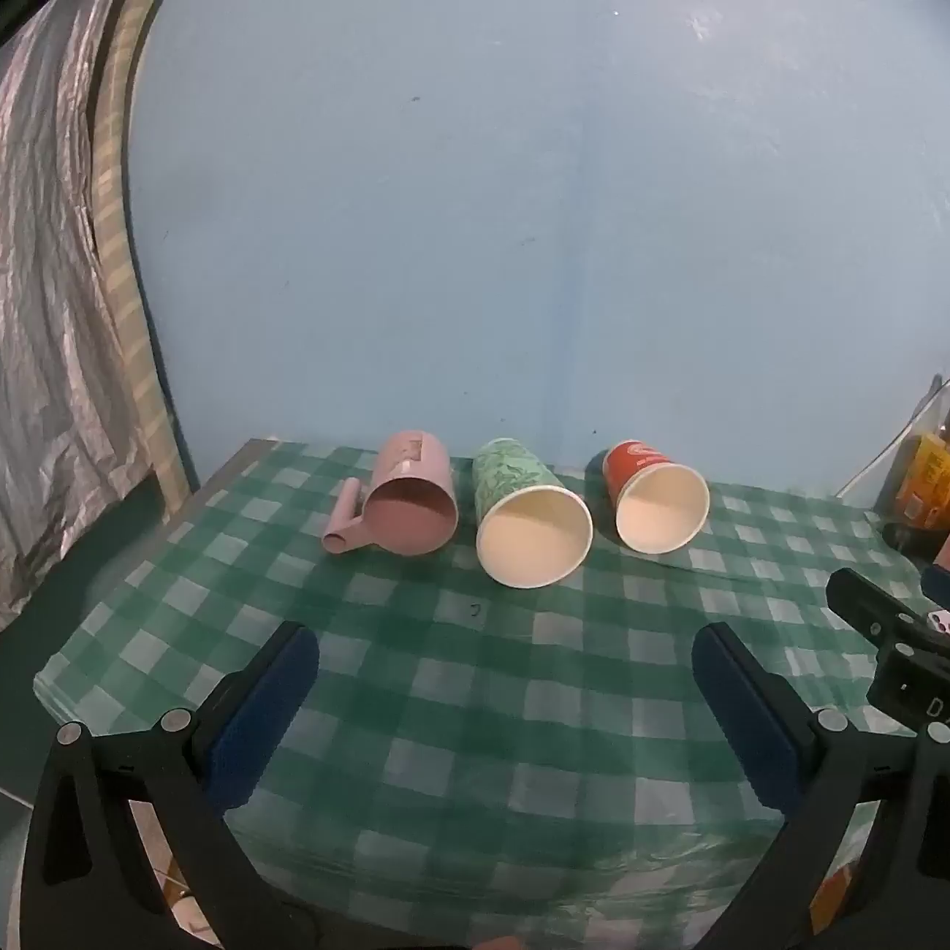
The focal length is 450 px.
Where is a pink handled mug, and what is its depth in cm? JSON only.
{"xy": [410, 506], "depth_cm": 37.2}
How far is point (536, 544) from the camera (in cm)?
35.7
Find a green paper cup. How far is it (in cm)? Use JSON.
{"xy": [536, 529], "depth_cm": 36.2}
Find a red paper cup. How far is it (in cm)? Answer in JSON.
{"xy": [658, 496], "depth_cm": 41.2}
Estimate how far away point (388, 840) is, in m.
0.172
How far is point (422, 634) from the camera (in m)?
0.292
